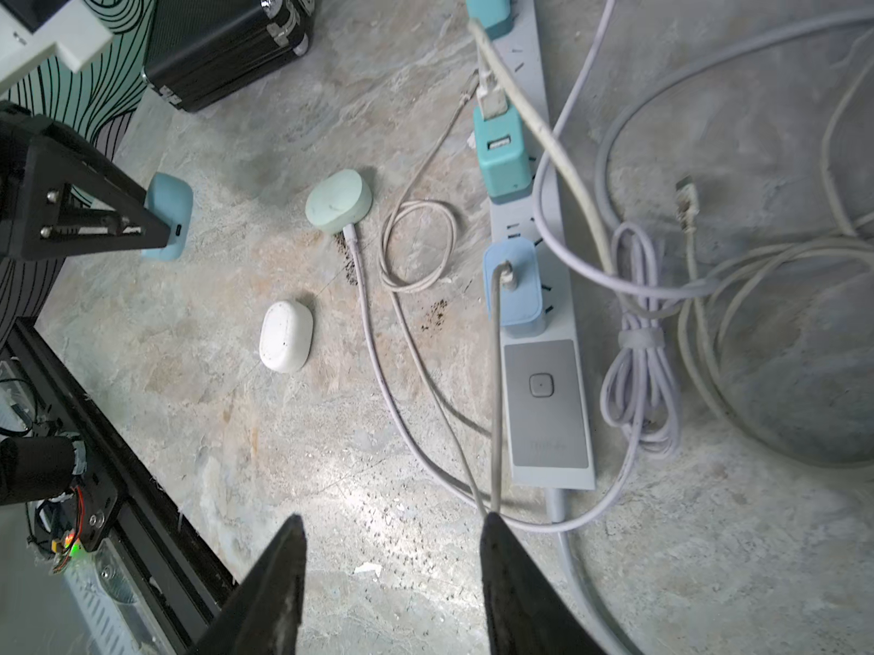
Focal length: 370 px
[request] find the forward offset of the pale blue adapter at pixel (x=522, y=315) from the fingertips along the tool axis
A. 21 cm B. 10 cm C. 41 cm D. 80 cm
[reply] B
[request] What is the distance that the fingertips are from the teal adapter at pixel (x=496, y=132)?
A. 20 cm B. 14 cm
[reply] A
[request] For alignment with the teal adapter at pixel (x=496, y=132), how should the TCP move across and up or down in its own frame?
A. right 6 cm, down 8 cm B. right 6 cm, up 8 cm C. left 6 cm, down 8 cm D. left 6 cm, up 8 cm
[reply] B
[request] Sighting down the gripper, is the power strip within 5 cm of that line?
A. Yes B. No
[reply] B
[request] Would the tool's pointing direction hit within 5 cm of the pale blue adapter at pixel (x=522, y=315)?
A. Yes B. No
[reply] B
